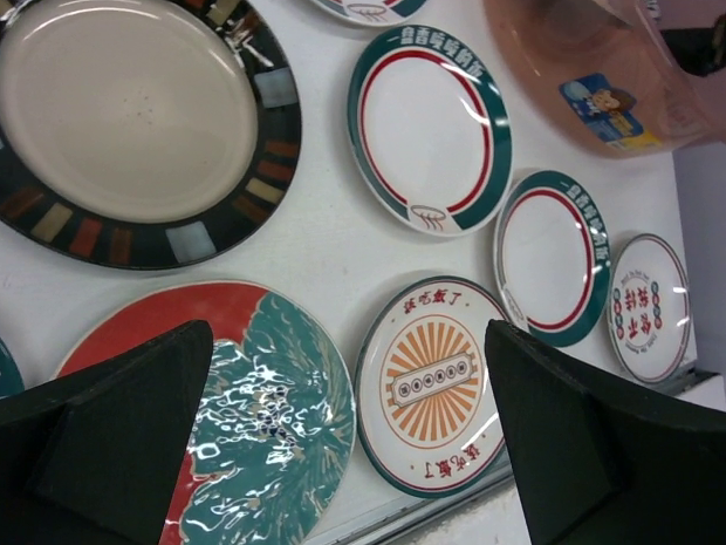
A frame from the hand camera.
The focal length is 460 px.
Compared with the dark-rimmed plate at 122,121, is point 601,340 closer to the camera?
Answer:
No.
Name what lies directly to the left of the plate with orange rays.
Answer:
A red and teal plate
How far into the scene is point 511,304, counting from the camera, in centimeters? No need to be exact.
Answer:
48 cm.
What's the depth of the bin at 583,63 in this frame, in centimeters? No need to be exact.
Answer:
45 cm.
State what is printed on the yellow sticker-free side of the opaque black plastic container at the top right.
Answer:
The container is translucent pinkish-orange, not opaque black.
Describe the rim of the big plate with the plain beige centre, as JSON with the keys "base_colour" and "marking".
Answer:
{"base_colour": "black", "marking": "multicoloured rectangular blocks"}
